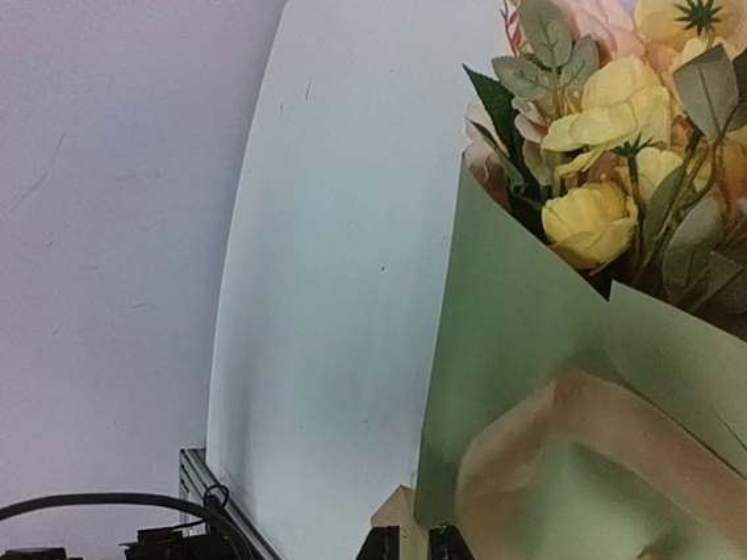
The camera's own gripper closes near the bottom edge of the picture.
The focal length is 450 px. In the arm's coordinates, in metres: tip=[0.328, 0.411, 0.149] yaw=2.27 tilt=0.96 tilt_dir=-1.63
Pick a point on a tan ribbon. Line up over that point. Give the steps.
Tan ribbon: at (597, 414)
Where the gripper would land: (597, 467)
Gap right in the picture ≈ 0.002 m
Gap up in the picture ≈ 0.022 m
Picture right, in the arm's axes = (cos(yaw), sin(yaw)) = (cos(2.27), sin(2.27)) = (-0.644, 0.765)
Picture up, in the arm's axes = (-sin(yaw), cos(yaw)) = (-0.765, -0.644)
Move = gap right × picture right + gap up × picture up = 0.002 × (-0.644, 0.765) + 0.022 × (-0.765, -0.644) = (-0.018, -0.013) m
New position = tip + move = (0.328, 0.411) + (-0.018, -0.013) = (0.310, 0.398) m
Length of the move = √((-0.018)² + (-0.013)²) = 0.022 m
Lined up before the move (within 0.02 m)? 0.022 ≥ 0.02, so no
